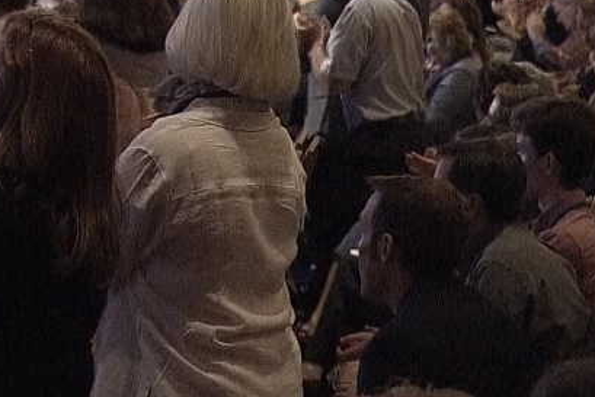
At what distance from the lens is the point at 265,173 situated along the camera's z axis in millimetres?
5518

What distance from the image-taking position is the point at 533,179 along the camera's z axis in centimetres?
703

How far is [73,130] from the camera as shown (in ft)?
15.1

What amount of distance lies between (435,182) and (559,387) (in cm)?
193

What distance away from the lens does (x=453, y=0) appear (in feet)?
37.7

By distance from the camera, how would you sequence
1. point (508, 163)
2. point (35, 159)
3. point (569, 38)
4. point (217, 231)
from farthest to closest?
point (569, 38) → point (508, 163) → point (217, 231) → point (35, 159)

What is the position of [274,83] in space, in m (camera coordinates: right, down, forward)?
(-0.04, -0.20, 5.47)

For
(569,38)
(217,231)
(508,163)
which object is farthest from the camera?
(569,38)

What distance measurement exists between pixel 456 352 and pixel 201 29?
0.70 meters

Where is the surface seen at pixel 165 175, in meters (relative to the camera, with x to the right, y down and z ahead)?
(-0.22, -0.04, 5.29)

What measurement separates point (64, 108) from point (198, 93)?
2.96ft

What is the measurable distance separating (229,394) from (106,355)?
24 centimetres

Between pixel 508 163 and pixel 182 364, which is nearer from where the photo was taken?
pixel 182 364

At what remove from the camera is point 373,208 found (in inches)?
235

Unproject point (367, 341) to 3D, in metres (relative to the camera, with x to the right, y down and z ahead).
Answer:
(0.13, 0.27, 6.01)

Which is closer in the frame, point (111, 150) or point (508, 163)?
point (111, 150)

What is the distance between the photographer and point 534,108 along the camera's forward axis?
706cm

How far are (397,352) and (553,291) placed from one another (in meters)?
0.85

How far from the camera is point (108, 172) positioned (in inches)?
187

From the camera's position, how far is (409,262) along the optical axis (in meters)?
5.85

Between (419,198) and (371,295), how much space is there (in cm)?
22

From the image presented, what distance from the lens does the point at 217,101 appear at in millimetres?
5469

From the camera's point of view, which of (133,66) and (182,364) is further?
(133,66)
